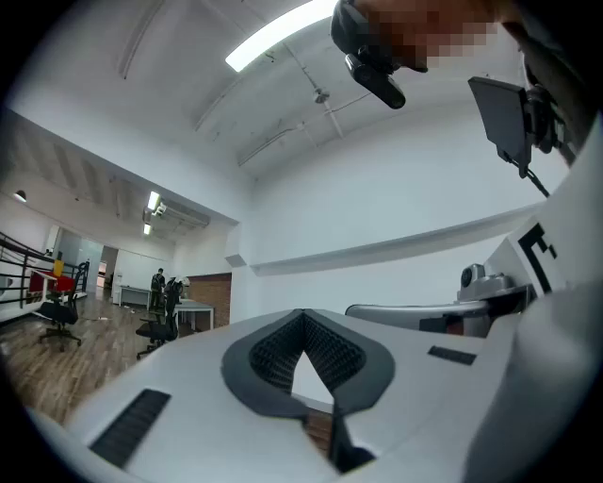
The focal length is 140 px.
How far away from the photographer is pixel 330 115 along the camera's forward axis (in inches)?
55.99

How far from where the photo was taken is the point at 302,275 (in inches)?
64.85

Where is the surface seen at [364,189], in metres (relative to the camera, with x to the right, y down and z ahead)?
(0.640, -0.532, 1.341)

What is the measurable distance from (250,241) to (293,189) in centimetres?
100.1

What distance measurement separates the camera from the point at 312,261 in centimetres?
163.3

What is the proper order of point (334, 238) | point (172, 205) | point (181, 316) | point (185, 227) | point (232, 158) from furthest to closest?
point (185, 227), point (181, 316), point (172, 205), point (232, 158), point (334, 238)

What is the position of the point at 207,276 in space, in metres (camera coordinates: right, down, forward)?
(-2.244, 0.859, 2.993)

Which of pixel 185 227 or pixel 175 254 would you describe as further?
pixel 175 254

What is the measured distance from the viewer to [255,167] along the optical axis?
2.304 m

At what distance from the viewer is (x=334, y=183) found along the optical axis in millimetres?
1557

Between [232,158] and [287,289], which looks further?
[232,158]

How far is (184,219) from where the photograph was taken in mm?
3168

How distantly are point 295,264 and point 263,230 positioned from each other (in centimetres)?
69.8

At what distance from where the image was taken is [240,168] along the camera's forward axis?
7.443 ft

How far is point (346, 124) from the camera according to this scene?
5.150 feet

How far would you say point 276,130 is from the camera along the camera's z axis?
72.79 inches

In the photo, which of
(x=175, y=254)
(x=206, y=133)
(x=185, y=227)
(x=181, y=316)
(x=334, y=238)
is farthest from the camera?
(x=175, y=254)

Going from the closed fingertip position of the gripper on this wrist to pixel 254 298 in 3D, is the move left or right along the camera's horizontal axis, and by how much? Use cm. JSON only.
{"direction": "left", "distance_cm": 67.9}

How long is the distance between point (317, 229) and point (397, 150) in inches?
49.94

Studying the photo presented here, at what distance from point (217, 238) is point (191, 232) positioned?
92.12 inches

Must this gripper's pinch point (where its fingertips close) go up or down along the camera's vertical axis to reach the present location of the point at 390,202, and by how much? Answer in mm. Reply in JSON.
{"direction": "up", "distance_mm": 409}

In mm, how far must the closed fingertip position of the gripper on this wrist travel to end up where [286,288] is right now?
1713

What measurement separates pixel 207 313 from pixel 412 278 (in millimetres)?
3650

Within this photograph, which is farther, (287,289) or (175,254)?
(175,254)

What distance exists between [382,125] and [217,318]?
422.7cm

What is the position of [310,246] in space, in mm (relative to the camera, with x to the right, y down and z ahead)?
(94, 61, 1508)

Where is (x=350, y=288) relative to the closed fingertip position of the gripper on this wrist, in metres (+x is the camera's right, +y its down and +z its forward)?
(0.477, 0.411, 1.208)
